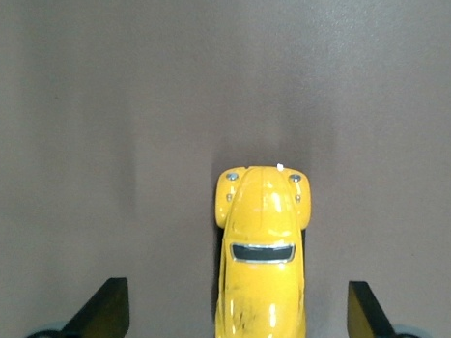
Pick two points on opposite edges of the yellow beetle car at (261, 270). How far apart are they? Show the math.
True size ≈ 3.9 cm
Endpoints: (219, 270), (303, 270)
Size in pixels = 303 − 219 = 84 px
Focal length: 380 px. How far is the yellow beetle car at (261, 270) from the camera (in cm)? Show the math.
Depth = focal length × true size / size in pixels = 380 × 3.9 / 84 = 17.6 cm
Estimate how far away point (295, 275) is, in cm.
17.0
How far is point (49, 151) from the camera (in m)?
0.194
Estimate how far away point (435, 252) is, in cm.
20.6
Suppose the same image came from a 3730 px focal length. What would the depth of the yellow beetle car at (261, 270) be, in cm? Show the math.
Depth = focal length × true size / size in pixels = 3730 × 3.9 / 84 = 173.2 cm
